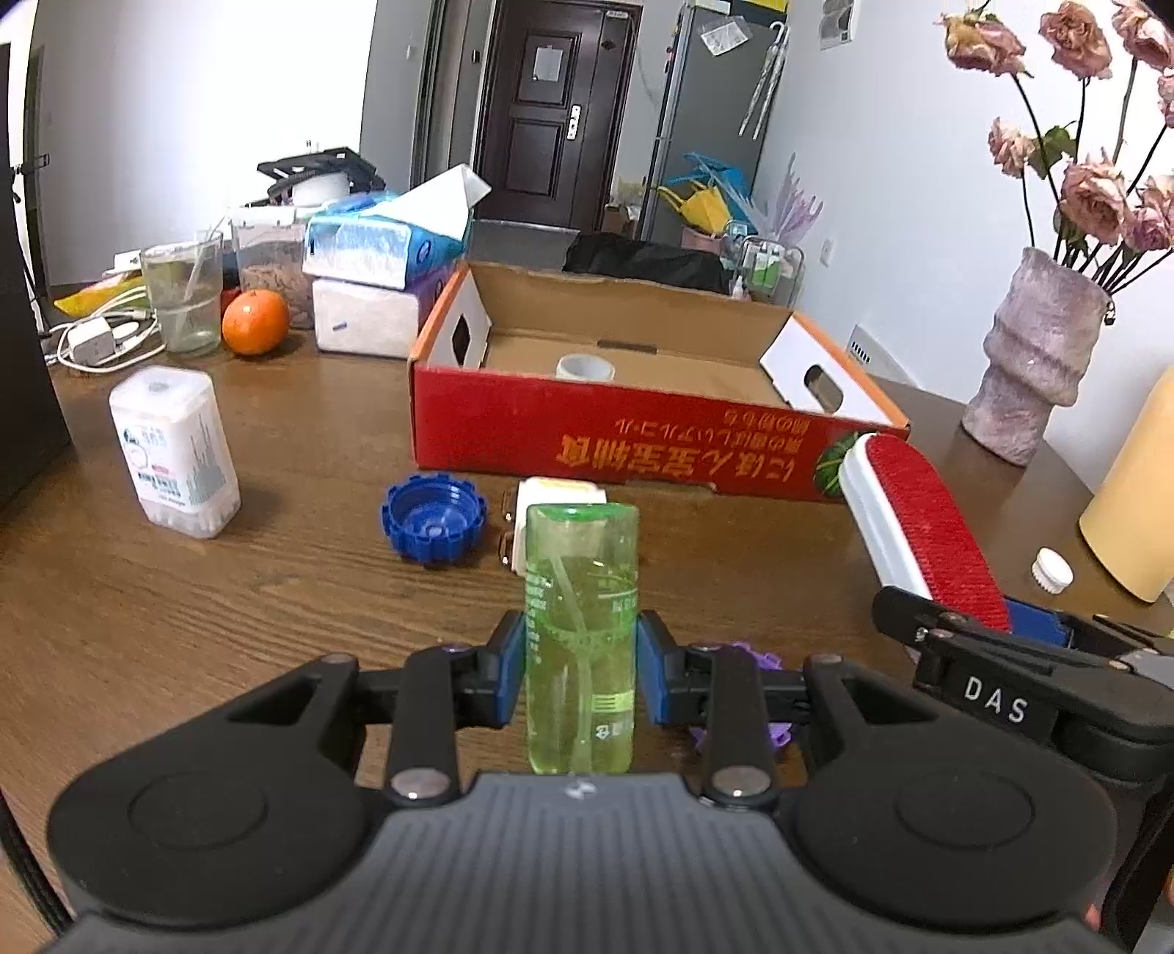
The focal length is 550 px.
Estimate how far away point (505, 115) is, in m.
3.75
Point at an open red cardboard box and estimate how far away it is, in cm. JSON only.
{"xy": [624, 441], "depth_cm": 31.8}
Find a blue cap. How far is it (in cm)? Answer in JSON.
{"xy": [435, 518], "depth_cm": 28.3}
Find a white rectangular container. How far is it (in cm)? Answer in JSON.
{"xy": [174, 452], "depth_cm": 21.4}
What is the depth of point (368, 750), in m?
0.18
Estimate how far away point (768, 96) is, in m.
2.22
